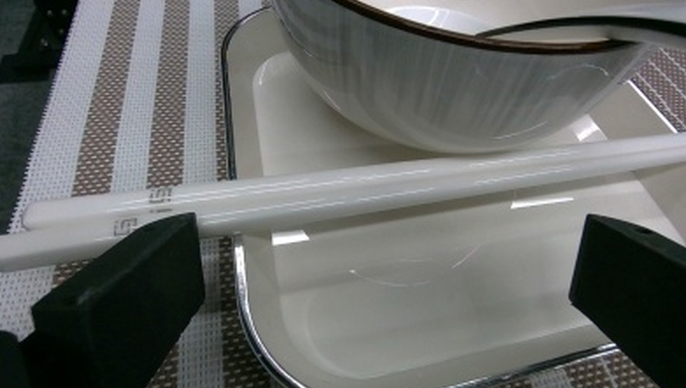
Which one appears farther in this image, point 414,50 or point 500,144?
point 500,144

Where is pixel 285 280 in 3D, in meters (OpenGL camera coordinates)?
(-0.017, -0.025, -0.111)

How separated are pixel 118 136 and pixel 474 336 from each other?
0.448 feet

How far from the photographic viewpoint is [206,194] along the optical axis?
0.097 metres

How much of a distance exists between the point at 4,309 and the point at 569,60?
149 mm

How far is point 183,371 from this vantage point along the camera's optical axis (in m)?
0.098

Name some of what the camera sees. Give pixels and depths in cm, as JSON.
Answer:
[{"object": "bowl", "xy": [437, 86], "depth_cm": 8.2}, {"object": "white chopsticks", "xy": [358, 188], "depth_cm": 10.3}, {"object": "spoon", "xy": [595, 23], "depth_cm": 7.3}]

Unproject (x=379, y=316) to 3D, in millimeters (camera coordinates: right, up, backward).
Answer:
(10, -35, -107)

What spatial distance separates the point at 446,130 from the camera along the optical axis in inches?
3.69

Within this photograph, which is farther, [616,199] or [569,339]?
[616,199]

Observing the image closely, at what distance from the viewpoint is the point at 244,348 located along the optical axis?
0.101m

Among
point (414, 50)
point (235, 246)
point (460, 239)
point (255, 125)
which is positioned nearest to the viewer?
point (414, 50)

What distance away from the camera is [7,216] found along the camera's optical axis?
90.8 centimetres

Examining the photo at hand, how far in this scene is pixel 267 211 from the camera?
9.9 centimetres

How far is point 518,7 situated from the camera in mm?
141

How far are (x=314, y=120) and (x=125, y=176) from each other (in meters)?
0.068

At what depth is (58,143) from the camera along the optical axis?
0.444 ft
